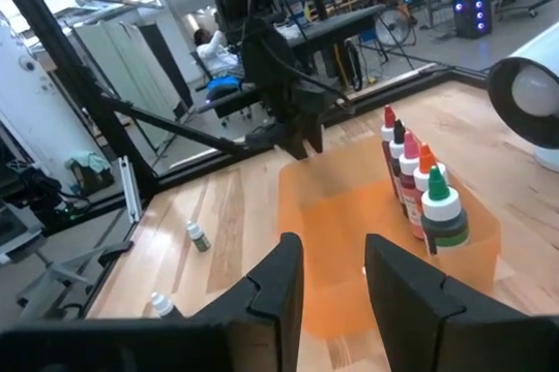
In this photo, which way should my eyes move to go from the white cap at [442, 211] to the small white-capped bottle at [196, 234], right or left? Left
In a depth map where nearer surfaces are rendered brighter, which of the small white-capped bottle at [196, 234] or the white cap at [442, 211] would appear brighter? The white cap
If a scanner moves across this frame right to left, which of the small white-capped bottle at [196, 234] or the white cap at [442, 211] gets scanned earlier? The white cap
